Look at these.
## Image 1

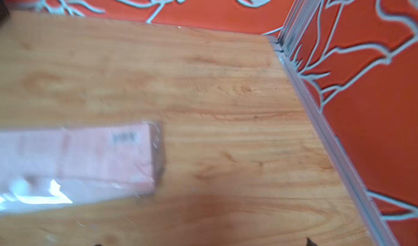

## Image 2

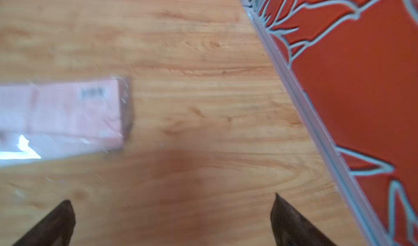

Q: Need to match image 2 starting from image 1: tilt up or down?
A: down
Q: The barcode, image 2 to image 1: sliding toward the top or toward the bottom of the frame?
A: toward the bottom
